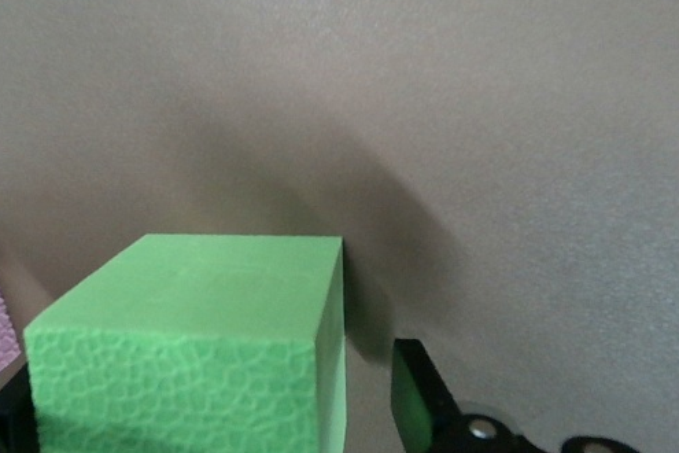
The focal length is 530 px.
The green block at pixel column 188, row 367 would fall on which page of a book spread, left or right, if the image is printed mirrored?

right

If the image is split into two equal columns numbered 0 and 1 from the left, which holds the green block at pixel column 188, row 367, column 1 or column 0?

column 0

